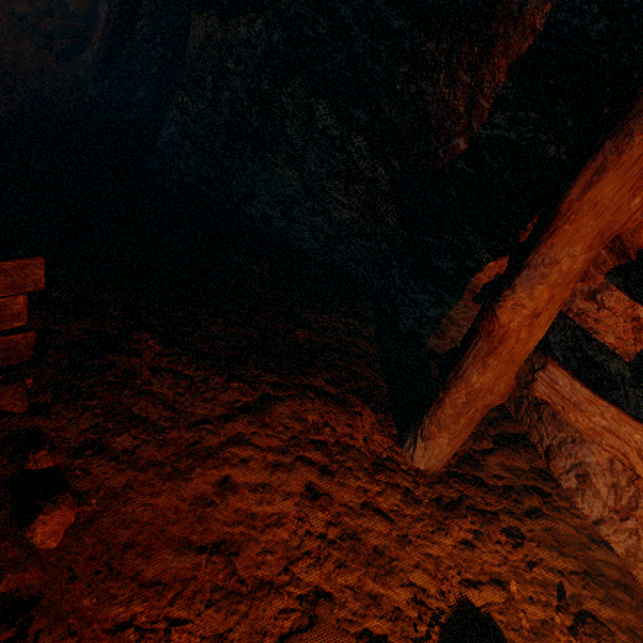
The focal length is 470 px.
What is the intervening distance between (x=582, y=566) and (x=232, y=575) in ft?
7.10

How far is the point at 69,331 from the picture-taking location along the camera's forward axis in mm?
2938

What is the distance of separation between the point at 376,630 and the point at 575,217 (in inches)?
86.1

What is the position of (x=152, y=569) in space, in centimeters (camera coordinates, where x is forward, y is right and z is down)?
(225, -78, 114)

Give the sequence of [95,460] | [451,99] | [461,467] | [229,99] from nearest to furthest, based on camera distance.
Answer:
[95,460] → [451,99] → [461,467] → [229,99]

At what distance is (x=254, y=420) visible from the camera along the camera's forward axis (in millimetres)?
2932

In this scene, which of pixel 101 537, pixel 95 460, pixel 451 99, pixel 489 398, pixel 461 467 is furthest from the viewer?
pixel 461 467

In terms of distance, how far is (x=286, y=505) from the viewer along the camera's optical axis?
2697mm

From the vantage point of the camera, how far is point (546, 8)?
2.46 m

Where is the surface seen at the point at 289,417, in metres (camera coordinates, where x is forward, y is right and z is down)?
(3.06, -0.21, 0.61)

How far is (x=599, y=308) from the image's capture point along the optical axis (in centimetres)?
312

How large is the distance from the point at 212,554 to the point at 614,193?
8.34 ft

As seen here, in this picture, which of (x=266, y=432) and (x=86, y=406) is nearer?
(x=86, y=406)

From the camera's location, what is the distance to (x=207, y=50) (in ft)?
14.4

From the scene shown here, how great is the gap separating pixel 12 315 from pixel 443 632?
2689 millimetres

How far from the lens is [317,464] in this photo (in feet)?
9.71

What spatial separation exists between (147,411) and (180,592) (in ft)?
3.08

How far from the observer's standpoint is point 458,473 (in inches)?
130

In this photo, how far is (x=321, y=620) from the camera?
2.34 meters

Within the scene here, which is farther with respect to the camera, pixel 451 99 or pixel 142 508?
pixel 451 99

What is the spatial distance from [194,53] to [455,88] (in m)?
2.83

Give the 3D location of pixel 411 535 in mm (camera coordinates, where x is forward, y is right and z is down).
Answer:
(2822, 530, 1244)

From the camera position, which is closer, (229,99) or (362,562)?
(362,562)
